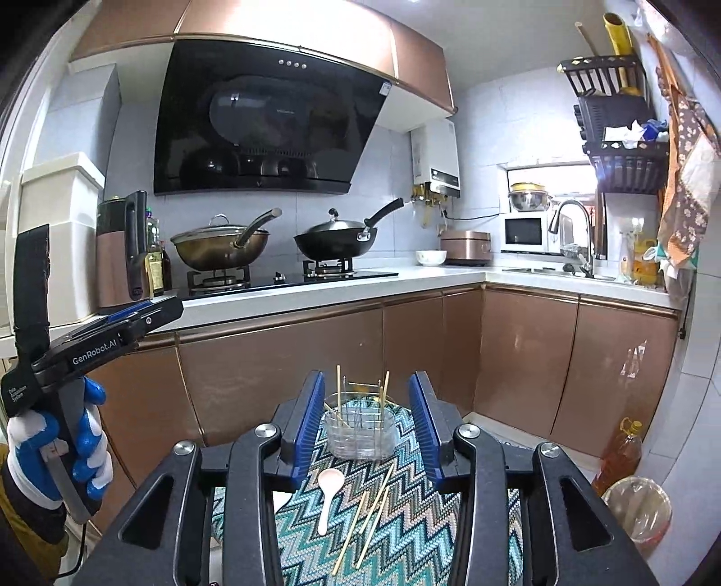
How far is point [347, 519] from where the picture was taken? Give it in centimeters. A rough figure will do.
37 cm.
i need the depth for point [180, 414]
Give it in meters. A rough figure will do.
0.50 m.
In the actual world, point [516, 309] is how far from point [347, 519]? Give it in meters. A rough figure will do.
1.03 m.
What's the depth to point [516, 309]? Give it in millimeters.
1065 mm.
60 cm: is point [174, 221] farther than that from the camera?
Yes.
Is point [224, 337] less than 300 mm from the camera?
No.
